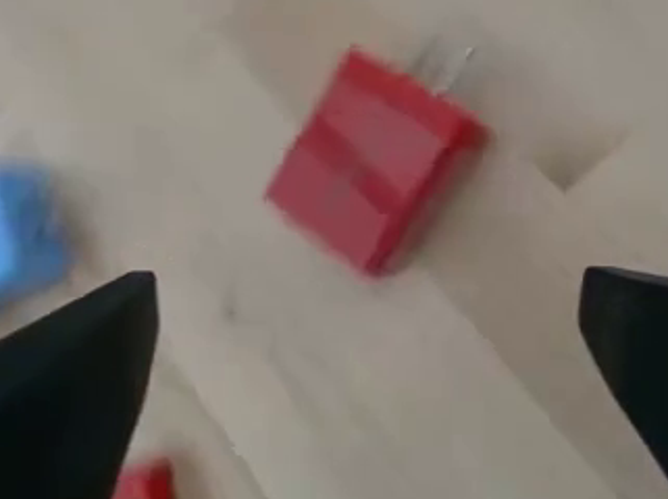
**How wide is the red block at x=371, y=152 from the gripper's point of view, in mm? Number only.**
44

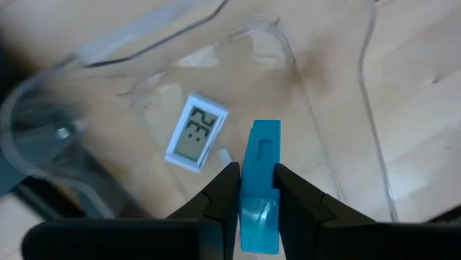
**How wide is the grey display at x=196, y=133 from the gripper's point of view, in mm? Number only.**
33

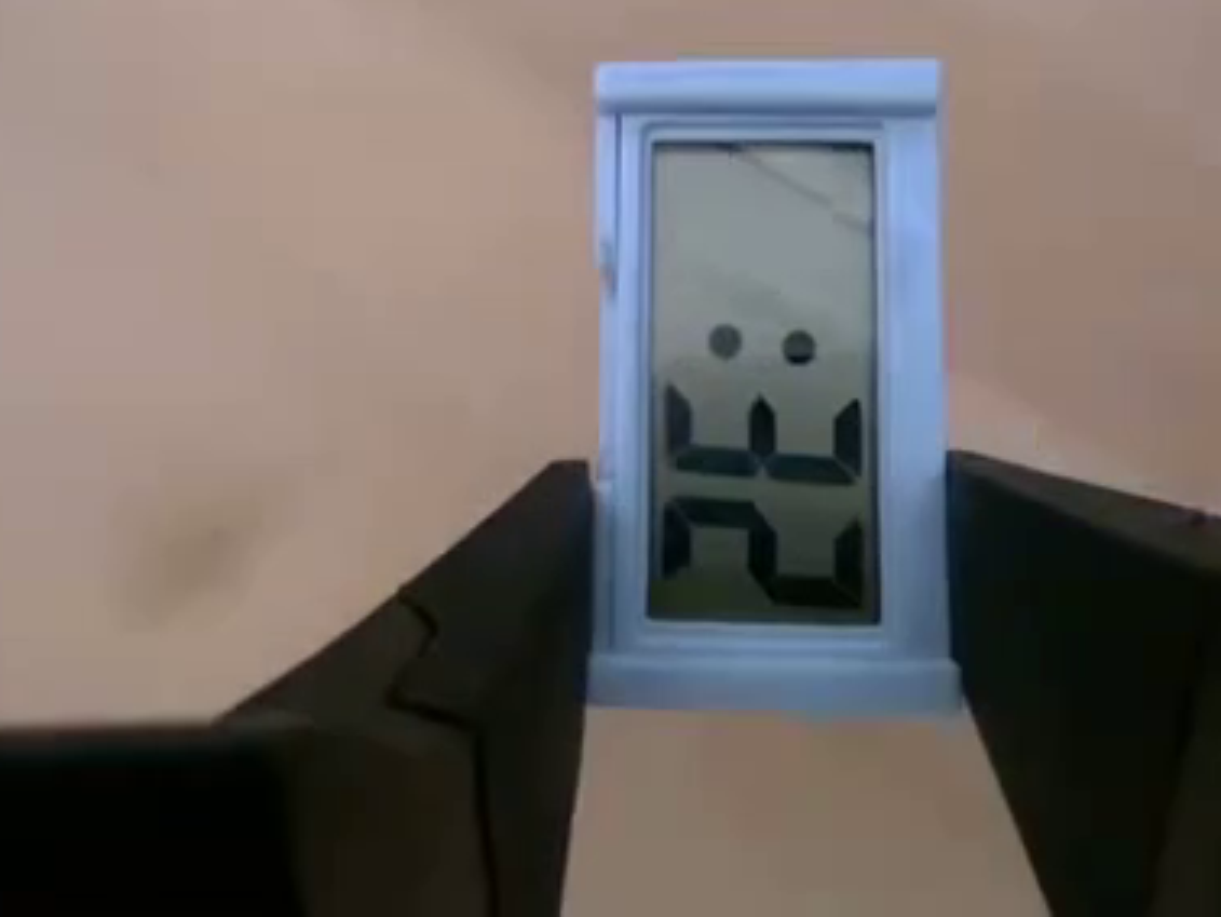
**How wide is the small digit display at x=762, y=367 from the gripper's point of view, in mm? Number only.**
32

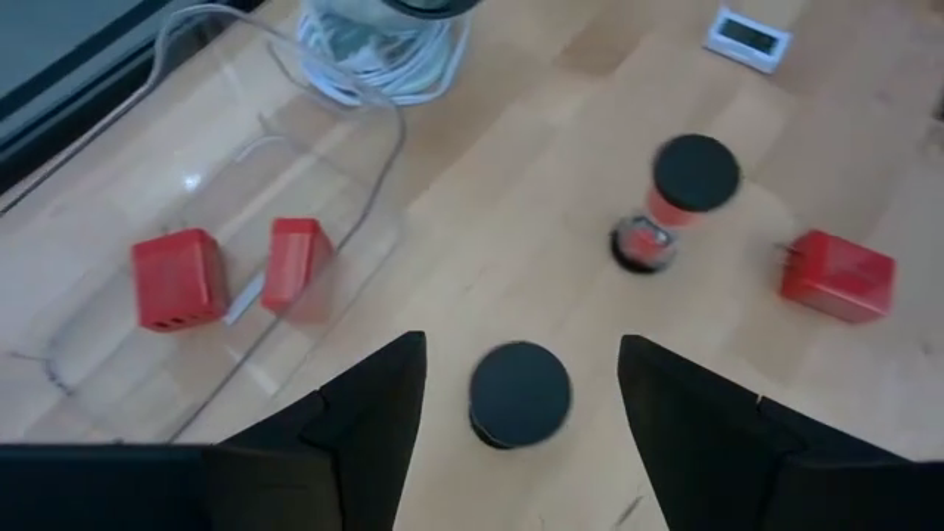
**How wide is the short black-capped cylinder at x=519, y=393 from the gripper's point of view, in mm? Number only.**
46

